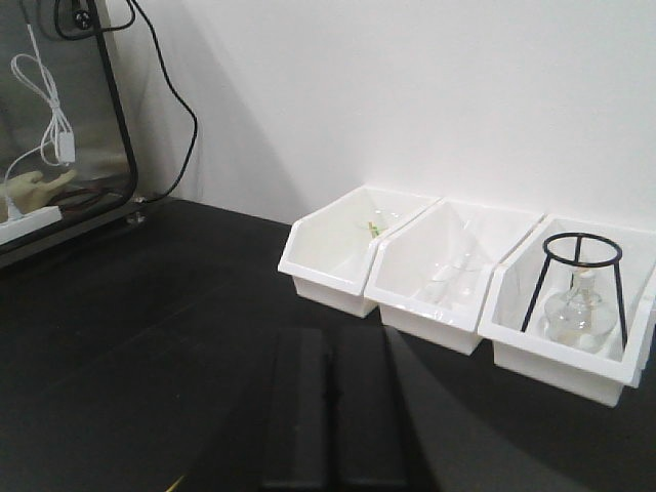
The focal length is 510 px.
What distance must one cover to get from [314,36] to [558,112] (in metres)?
0.40

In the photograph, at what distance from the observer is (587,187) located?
0.65 metres

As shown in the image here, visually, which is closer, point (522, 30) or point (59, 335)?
point (522, 30)

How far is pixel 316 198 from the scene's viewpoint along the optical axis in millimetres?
971

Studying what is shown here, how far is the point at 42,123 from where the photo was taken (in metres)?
0.97

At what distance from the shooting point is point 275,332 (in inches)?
27.04

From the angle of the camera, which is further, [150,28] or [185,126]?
[185,126]

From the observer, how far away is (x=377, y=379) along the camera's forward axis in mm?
96

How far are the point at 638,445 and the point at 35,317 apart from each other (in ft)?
2.72

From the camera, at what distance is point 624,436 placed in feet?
1.58

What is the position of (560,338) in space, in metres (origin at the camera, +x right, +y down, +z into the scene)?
(0.272, 0.127, 0.595)

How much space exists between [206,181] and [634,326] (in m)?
0.92

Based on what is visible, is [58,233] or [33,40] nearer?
[33,40]

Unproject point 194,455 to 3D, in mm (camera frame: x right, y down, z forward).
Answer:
(-135, 229, 518)

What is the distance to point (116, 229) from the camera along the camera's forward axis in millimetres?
1127

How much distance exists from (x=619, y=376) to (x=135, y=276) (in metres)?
0.76

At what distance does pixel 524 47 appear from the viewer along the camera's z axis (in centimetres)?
63.9

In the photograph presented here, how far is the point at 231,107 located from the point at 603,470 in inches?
33.71

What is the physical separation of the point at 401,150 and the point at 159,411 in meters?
0.51

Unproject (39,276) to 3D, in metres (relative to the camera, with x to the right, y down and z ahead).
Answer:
(-0.538, 0.086, 0.954)

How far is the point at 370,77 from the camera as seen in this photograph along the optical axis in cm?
79.4

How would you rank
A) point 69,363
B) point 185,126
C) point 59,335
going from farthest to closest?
point 185,126 > point 59,335 > point 69,363

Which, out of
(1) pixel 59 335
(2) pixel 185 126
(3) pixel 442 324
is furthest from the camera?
(2) pixel 185 126
